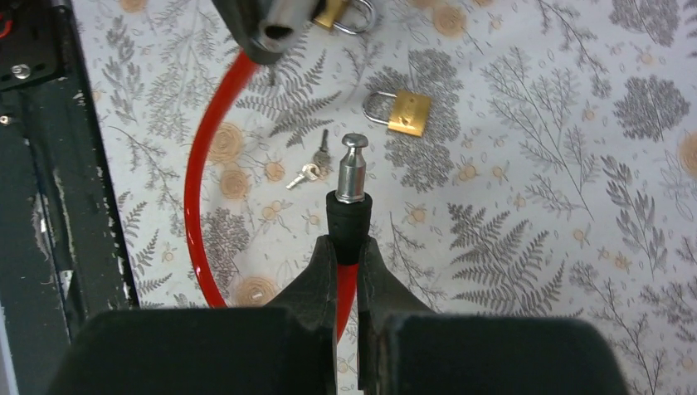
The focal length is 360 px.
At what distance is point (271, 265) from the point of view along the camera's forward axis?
0.324m

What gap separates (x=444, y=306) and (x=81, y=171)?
36.2cm

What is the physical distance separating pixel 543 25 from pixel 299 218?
284 mm

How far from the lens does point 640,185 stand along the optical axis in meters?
0.307

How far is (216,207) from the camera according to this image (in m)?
0.332

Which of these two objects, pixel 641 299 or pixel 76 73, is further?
pixel 76 73

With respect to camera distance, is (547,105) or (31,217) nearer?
(547,105)

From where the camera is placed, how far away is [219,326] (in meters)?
0.033

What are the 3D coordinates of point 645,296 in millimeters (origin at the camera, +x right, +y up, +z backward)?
(253, -85, -300)

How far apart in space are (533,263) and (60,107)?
0.467 metres

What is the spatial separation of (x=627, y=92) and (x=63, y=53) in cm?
53.2

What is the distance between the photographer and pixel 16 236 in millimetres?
339

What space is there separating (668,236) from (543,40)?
0.203 m

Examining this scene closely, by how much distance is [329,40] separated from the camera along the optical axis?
33.8 centimetres

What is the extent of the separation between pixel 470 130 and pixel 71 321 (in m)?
0.407

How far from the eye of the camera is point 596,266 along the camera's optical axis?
0.999 ft

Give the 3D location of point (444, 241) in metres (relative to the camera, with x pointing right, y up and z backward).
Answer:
(0.084, -0.039, -0.315)

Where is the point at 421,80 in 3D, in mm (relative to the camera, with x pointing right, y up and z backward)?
(67, 107, -328)

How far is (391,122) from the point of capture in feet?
1.040

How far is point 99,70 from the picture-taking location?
35.1cm

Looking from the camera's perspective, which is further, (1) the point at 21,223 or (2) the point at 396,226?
(1) the point at 21,223
